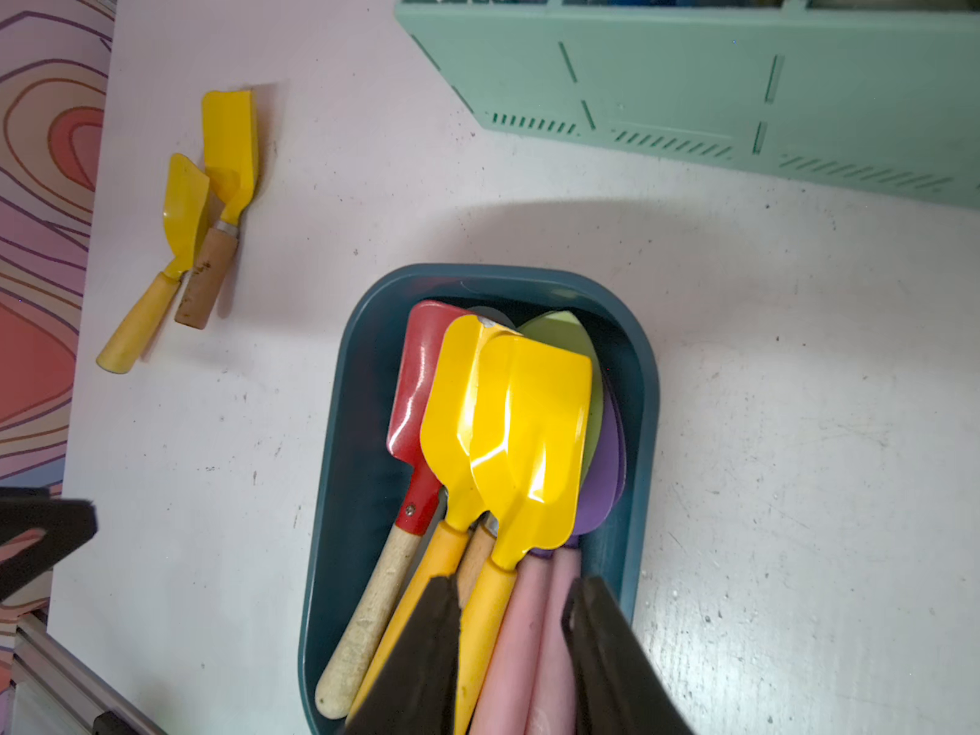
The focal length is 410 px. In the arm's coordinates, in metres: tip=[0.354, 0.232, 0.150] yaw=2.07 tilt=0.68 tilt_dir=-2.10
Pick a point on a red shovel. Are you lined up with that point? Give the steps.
Red shovel: at (415, 383)
Where the gripper would land if lowered straight down: (616, 503)
Error right in the picture ≈ -0.108 m
Error up in the picture ≈ 0.055 m
Picture right, in the arm's axes = (cos(yaw), sin(yaw)) = (cos(2.07), sin(2.07)) = (-0.479, 0.878)
Picture up, in the arm's axes = (-sin(yaw), cos(yaw)) = (-0.878, -0.479)
Move = error right · picture right + error up · picture up = -0.108 · (-0.479, 0.878) + 0.055 · (-0.878, -0.479) = (0.003, -0.121) m
Goal = tip + move = (0.354, 0.232) + (0.003, -0.121) = (0.357, 0.111) m
Distance to move = √(0.003² + (-0.121)²) = 0.121 m
Lined up (within 0.02 m)? 0.121 ≥ 0.02, so no
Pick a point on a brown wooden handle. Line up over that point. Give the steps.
Brown wooden handle: at (207, 280)
Where the gripper would land if lowered straight down: (616, 503)
Error right in the picture ≈ -0.339 m
Error up in the picture ≈ 0.141 m
Picture right, in the arm's axes = (cos(yaw), sin(yaw)) = (cos(2.07), sin(2.07)) = (-0.479, 0.878)
Picture up, in the arm's axes = (-sin(yaw), cos(yaw)) = (-0.878, -0.479)
Move = error right · picture right + error up · picture up = -0.339 · (-0.479, 0.878) + 0.141 · (-0.878, -0.479) = (0.039, -0.365) m
Goal = tip + move = (0.354, 0.232) + (0.039, -0.365) = (0.393, -0.133) m
Distance to move = √(0.039² + (-0.365)²) = 0.367 m
Already lined up (within 0.02 m)? 0.367 ≥ 0.02, so no
